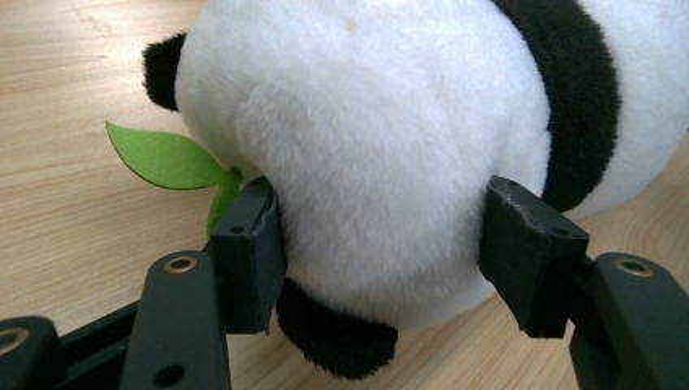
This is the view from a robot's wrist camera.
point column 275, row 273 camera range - 7.8cm
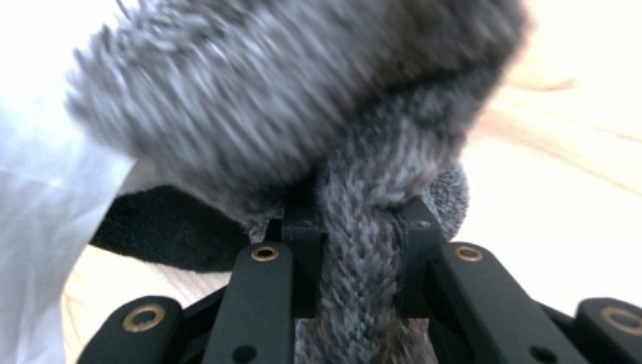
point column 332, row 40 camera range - 6.8cm
